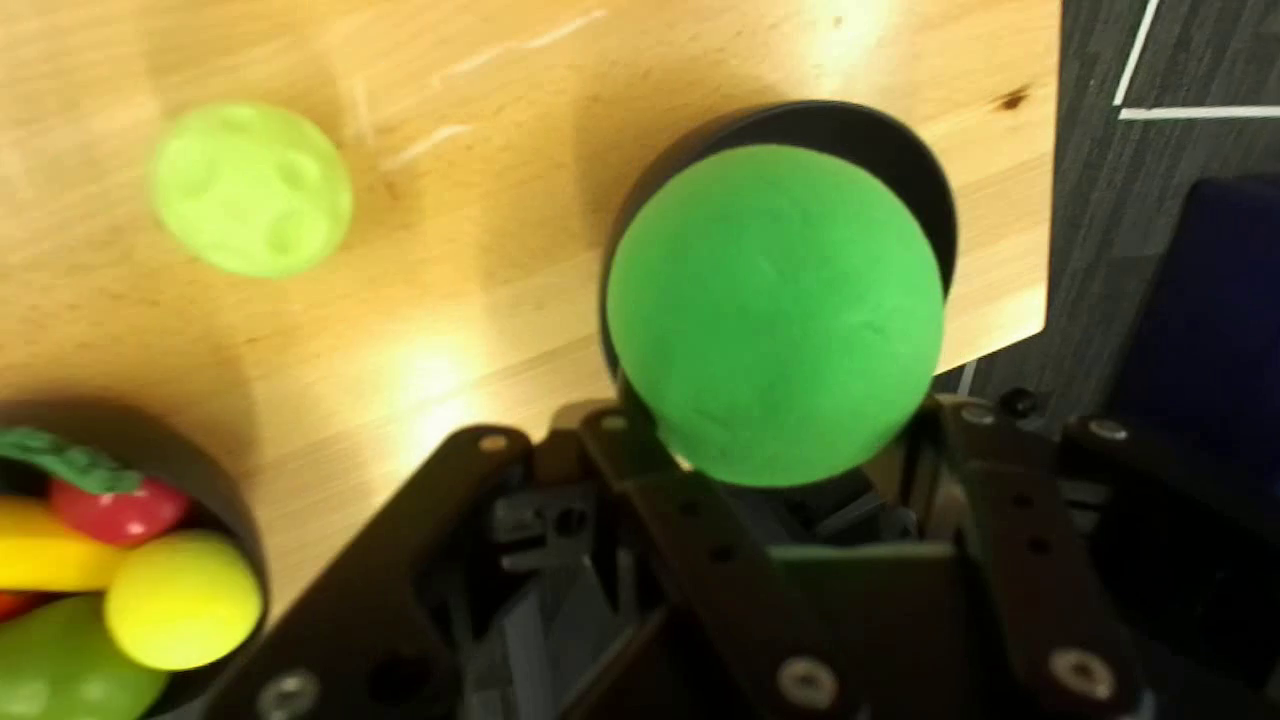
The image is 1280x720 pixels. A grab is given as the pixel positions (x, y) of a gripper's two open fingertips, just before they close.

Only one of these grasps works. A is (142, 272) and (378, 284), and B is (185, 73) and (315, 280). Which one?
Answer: B

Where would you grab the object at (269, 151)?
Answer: [[128, 120], [372, 241]]

